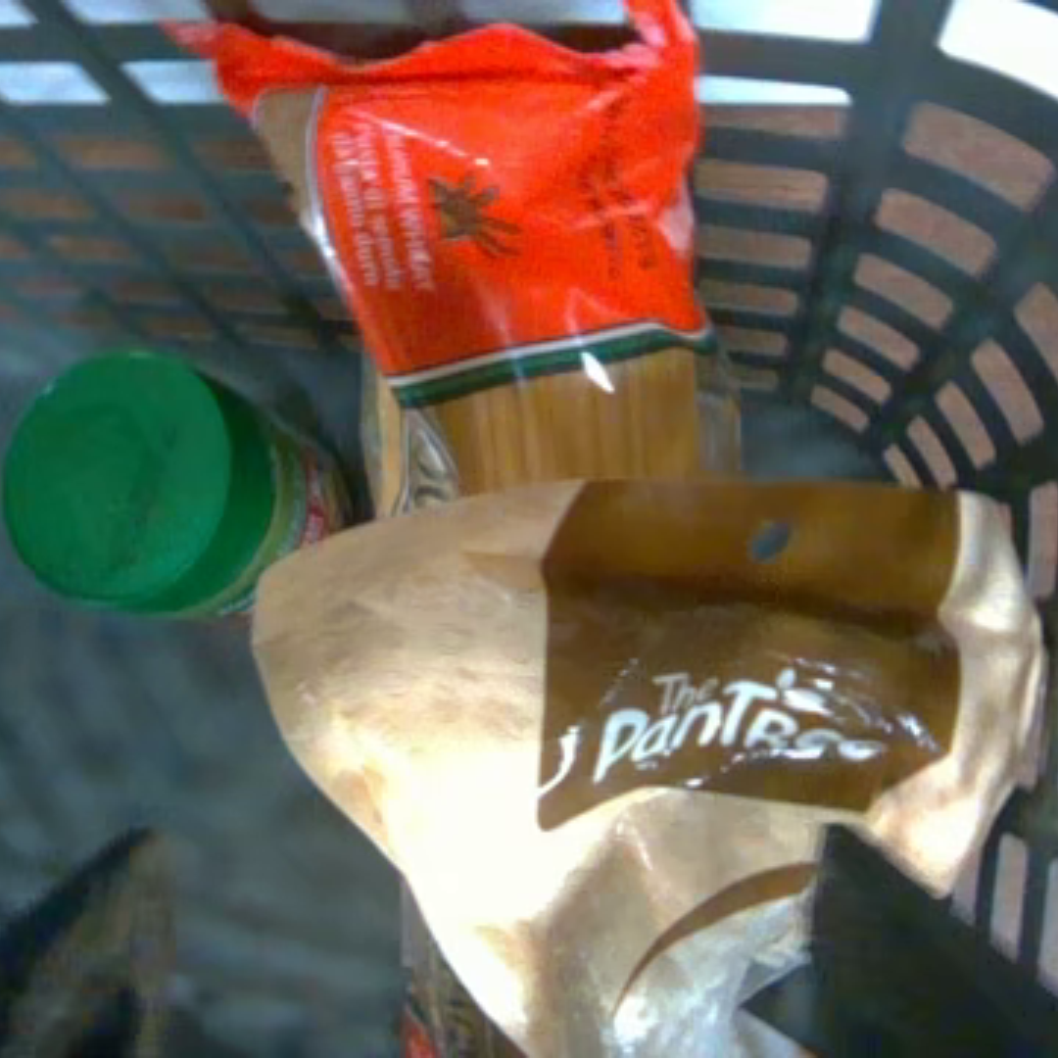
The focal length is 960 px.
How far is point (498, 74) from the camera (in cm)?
13.8
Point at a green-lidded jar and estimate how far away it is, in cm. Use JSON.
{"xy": [168, 489], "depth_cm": 22.7}
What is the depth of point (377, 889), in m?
0.294
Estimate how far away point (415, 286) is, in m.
0.146
